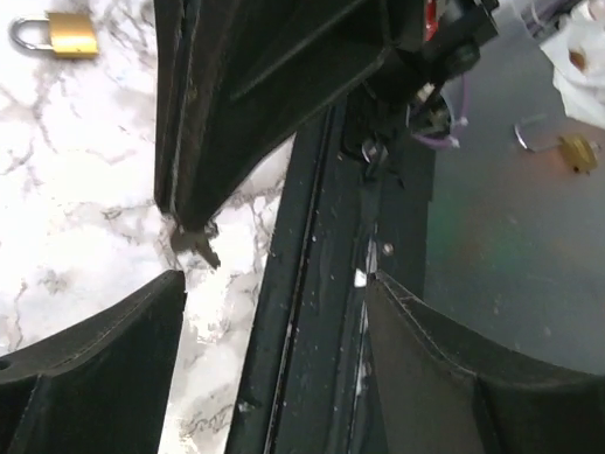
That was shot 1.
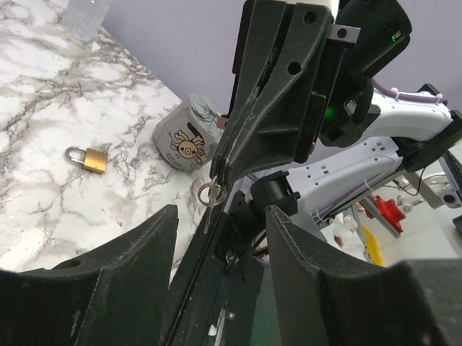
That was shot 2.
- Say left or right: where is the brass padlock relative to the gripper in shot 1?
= left
